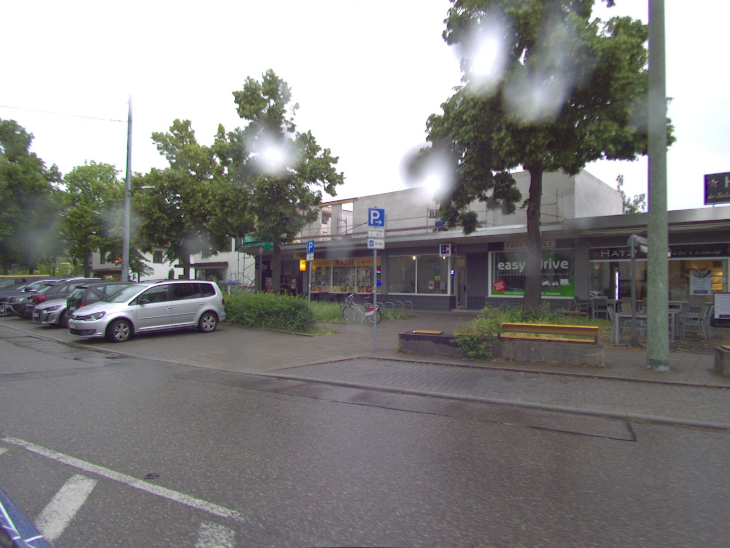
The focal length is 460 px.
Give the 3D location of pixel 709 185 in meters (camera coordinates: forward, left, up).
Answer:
(15.39, -11.49, 2.88)

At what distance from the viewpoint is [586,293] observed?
18752mm

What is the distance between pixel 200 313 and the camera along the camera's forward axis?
13944 mm

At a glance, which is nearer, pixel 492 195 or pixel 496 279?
pixel 492 195

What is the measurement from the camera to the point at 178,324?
13426mm

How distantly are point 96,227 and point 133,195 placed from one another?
1663 cm

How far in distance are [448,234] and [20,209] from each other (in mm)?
29896

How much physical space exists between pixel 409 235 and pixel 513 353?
1417cm

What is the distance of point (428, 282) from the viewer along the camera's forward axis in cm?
2407

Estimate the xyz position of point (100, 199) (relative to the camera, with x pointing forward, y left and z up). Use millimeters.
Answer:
(38722, 22720, 6224)

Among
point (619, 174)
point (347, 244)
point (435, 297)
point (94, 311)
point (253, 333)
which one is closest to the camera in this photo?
point (94, 311)

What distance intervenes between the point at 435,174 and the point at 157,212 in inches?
669

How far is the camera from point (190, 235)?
2862 centimetres

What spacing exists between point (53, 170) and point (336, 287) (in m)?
23.2

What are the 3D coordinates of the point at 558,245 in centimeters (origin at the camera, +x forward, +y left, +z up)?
(1950, -824, 118)

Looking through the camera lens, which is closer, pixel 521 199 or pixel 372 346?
pixel 372 346

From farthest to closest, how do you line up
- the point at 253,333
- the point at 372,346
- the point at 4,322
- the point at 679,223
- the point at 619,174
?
the point at 619,174
the point at 4,322
the point at 679,223
the point at 253,333
the point at 372,346

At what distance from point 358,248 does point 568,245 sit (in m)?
10.6

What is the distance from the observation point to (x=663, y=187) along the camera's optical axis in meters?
8.12

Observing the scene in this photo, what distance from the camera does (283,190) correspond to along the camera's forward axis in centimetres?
1992

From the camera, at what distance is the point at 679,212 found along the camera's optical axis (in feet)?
51.3

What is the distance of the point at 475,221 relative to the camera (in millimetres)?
17186
